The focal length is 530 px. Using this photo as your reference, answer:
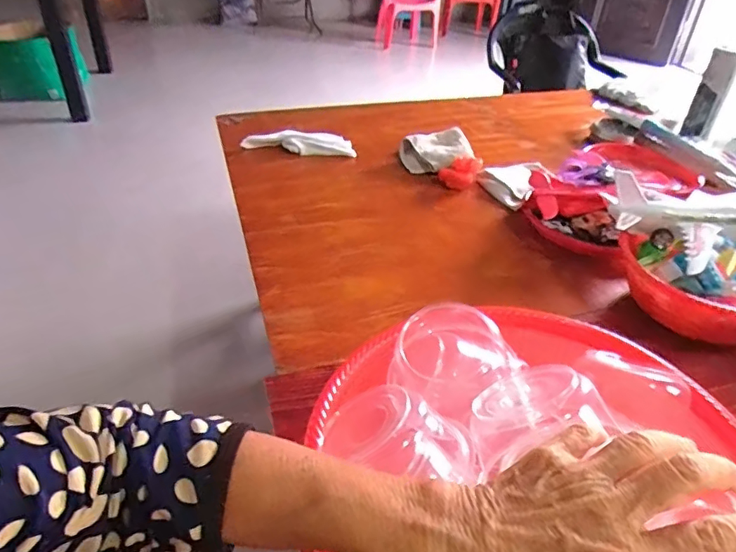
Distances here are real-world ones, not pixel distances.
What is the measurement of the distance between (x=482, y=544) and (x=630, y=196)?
2.016 feet

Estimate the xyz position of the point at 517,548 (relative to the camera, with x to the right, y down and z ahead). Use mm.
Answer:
(66, 120, 233)

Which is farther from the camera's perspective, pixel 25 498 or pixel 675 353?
pixel 675 353

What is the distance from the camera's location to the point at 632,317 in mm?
730

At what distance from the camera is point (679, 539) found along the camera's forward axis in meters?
0.225

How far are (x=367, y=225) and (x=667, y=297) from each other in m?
0.478

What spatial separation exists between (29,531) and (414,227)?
2.469 feet

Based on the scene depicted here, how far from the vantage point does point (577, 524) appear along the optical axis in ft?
0.770

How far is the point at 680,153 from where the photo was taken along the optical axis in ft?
3.487

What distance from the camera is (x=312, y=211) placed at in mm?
953

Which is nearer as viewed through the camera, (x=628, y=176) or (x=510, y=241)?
(x=628, y=176)

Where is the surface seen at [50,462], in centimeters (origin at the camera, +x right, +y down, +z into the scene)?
(-14.9, 8.7, 24.4)

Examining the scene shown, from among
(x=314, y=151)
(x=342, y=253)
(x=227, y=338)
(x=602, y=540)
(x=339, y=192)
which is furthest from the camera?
(x=227, y=338)

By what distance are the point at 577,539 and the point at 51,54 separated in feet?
9.416

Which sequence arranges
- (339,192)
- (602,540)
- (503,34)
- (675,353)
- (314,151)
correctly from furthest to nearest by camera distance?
(503,34)
(314,151)
(339,192)
(675,353)
(602,540)

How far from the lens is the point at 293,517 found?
0.255 metres

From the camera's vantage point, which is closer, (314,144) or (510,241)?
(510,241)

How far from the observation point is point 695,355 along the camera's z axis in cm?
66.6

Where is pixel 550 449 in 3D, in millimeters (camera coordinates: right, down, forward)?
(92, 88, 267)

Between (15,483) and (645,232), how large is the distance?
30.05 inches

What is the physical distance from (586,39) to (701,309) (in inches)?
64.81

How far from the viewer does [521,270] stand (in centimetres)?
81.5

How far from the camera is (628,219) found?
2.332 feet
